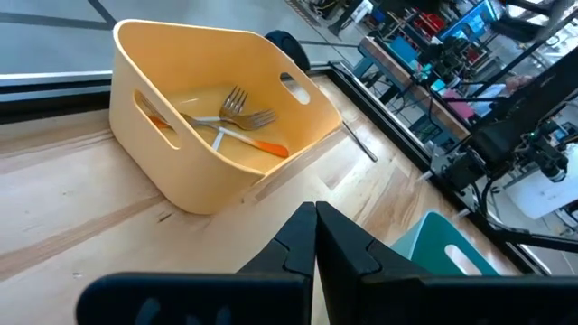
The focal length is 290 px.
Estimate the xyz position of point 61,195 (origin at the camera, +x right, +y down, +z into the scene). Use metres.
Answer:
(-0.141, 0.019, 0.178)

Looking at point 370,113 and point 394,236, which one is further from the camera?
point 370,113

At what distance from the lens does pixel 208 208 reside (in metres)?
0.220

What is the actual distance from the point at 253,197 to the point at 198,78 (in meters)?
0.138

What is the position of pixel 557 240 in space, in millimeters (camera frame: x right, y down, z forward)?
(515, 145, 559)

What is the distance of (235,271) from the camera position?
21.7 centimetres

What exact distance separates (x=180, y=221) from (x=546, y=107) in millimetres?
590

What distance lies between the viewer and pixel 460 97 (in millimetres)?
1701

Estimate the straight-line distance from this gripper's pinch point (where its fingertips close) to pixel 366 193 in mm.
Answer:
323

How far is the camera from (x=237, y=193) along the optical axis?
208 mm

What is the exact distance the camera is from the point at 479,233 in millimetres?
593

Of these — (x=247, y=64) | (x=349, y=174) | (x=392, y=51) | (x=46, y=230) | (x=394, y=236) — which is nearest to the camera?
(x=46, y=230)

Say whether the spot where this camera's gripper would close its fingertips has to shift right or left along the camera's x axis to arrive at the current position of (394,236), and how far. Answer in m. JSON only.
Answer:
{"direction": "right", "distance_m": 0.127}

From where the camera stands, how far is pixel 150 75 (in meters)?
0.251

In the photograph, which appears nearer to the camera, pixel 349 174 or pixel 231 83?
pixel 231 83

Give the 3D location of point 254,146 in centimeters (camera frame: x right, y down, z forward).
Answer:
(-4.1, -2.1, 32.5)

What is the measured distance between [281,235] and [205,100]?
0.276 m

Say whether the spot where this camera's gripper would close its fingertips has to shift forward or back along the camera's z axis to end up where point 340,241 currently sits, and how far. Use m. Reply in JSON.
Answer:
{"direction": "back", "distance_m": 0.036}

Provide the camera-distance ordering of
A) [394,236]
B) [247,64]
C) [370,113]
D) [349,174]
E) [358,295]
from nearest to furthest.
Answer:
[358,295] < [247,64] < [394,236] < [349,174] < [370,113]

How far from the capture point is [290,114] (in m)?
0.353

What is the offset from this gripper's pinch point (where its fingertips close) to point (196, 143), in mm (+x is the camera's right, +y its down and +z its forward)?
(-64, -32, 58)

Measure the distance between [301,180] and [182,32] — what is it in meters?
0.192

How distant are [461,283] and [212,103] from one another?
1.057 feet

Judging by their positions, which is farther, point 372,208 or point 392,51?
point 392,51

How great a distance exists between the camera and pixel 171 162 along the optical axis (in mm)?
191

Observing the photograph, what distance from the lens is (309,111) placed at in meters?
0.341

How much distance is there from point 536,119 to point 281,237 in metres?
0.608
